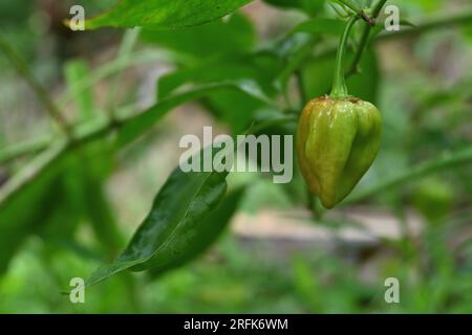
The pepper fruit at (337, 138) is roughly 2.9 centimetres across.
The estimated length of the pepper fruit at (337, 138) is 6.8 centimetres.
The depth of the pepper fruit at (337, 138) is 38.4 centimetres.
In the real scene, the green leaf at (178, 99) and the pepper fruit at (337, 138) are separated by 11.5 centimetres, point to point.
